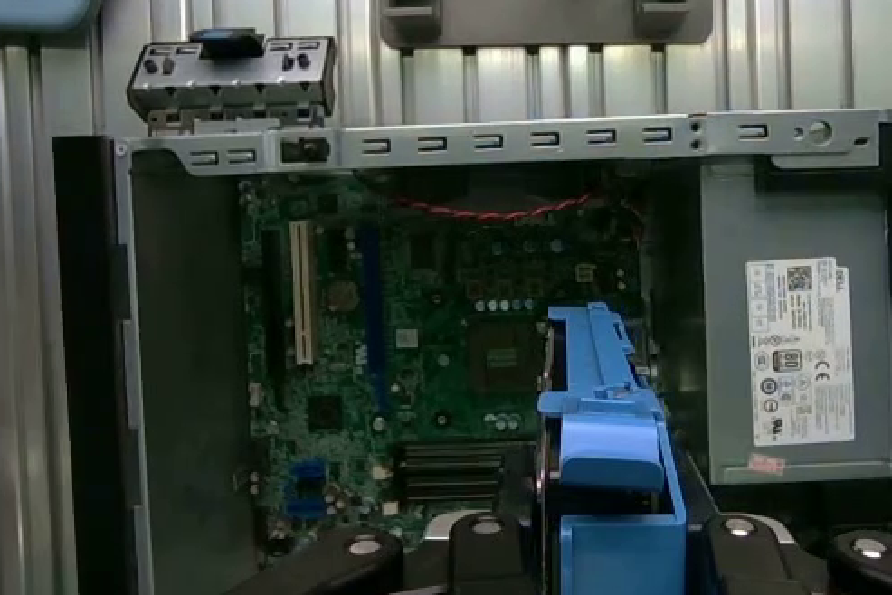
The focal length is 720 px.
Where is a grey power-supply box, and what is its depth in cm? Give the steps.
Pixel: (802, 339)
Opposite edges: (775, 195), (788, 480)
Size in the image = √((788 − 775)² + (480 − 195)²) = 285 px
Physical size ≈ 11.9 cm
Distance = focal length × physical size / size in the image = 720 × 11.9 / 285 = 30.1 cm
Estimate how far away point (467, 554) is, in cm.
10.0
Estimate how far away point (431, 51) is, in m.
0.450
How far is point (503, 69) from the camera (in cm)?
45.1
